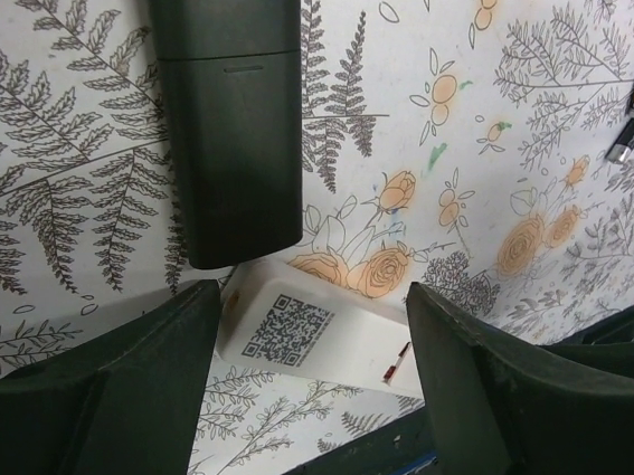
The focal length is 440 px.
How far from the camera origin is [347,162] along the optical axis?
6.38 inches

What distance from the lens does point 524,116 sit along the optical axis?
205 millimetres

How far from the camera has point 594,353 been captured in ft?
0.725

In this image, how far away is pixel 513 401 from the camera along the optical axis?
69 millimetres

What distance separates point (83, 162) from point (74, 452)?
0.259 feet

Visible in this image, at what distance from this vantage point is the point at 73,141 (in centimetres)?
11.2

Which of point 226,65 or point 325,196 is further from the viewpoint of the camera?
point 325,196

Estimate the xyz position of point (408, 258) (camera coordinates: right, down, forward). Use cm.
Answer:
(4.3, 1.0, 20.6)

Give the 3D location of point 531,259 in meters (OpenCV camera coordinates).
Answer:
(0.134, 0.014, 0.271)

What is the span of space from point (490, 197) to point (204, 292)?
15.4cm

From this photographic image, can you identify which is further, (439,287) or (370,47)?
(439,287)

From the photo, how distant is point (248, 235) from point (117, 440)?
0.239ft

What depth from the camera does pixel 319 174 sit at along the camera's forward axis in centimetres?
15.8

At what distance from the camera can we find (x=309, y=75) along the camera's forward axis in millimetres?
139

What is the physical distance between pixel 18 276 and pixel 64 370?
61 millimetres

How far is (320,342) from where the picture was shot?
0.165 meters

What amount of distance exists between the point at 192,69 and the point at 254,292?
0.226ft

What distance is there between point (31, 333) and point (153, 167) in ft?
0.201

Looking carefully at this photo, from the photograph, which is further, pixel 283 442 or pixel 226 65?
pixel 283 442

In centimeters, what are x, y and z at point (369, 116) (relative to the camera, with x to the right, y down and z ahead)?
(1.9, -4.3, 15.8)

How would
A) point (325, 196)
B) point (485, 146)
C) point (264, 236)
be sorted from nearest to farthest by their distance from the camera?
point (264, 236) → point (325, 196) → point (485, 146)

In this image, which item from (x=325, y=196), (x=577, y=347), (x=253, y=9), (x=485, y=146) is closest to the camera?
(x=253, y=9)

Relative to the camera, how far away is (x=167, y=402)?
97 millimetres
